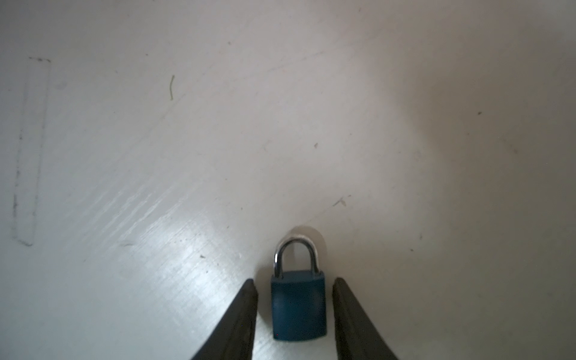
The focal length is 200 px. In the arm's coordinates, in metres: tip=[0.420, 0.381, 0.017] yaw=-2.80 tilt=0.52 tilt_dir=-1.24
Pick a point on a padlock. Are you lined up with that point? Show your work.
Padlock: at (298, 307)
Where the gripper would land: (293, 290)
Offset right in the image ≈ 0.002 m
Offset up in the image ≈ -0.004 m
Image right, in the arm's axes = (cos(yaw), sin(yaw)) = (cos(-2.80), sin(-2.80)) = (-0.942, -0.335)
Image up, in the arm's axes = (-sin(yaw), cos(yaw)) = (0.335, -0.942)
Move = offset right × image right + offset up × image up = 0.002 × (-0.942, -0.335) + (-0.004) × (0.335, -0.942) = (-0.003, 0.003) m
Goal = tip + move = (0.420, 0.381) + (-0.003, 0.003) = (0.417, 0.384) m
Length of the move = √((-0.003)² + 0.003²) = 0.004 m
Lined up (within 0.02 m)? 0.004 < 0.02, so yes
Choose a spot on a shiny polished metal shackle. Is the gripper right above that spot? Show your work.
Shiny polished metal shackle: at (278, 262)
Where the gripper would land: (293, 290)
Offset right in the image ≈ -0.007 m
Offset up in the image ≈ 0.011 m
Image right, in the arm's axes = (cos(yaw), sin(yaw)) = (cos(-2.80), sin(-2.80)) = (-0.942, -0.335)
Image up, in the arm's axes = (-sin(yaw), cos(yaw)) = (0.335, -0.942)
Move = offset right × image right + offset up × image up = -0.007 × (-0.942, -0.335) + 0.011 × (0.335, -0.942) = (0.010, -0.008) m
Goal = tip + move = (0.420, 0.381) + (0.010, -0.008) = (0.430, 0.373) m
Length of the move = √(0.010² + (-0.008)²) = 0.013 m
Lined up (within 0.02 m)? 0.013 < 0.02, so yes
